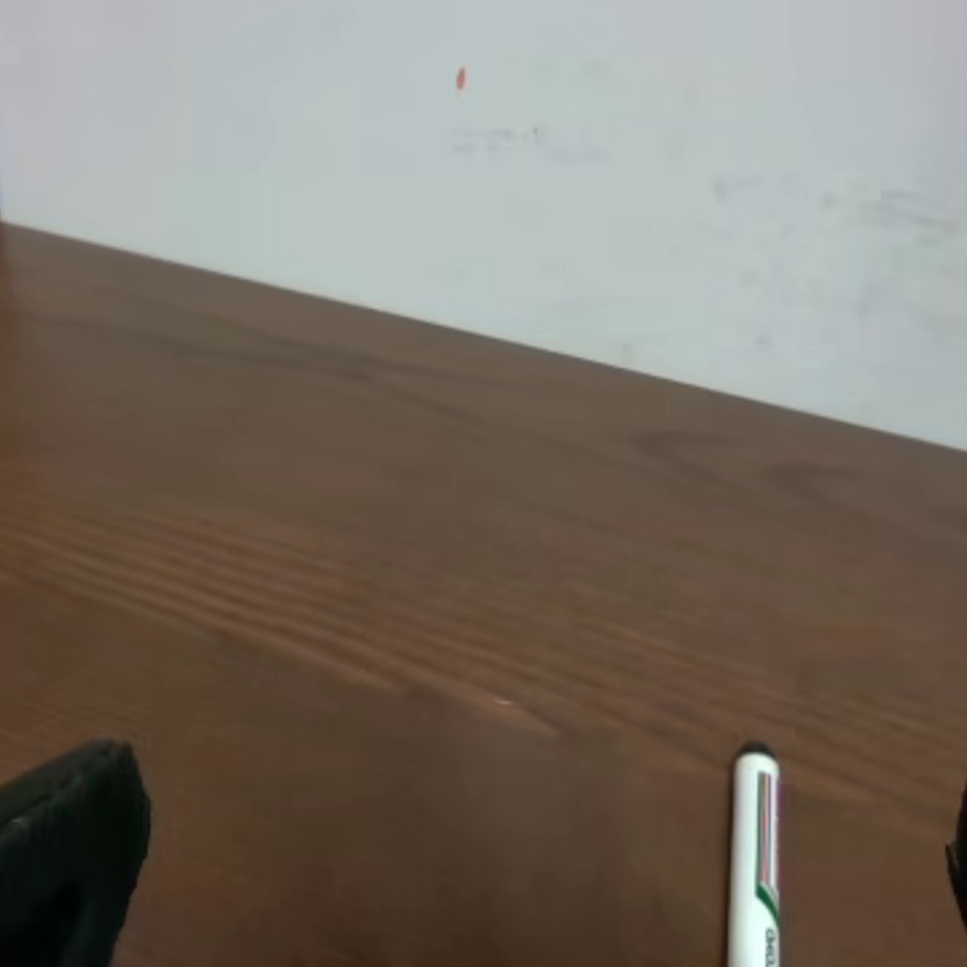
1. Measure the gap from the fingertips to the marker near <756, 911>. Write numbers in words.
twenty centimetres
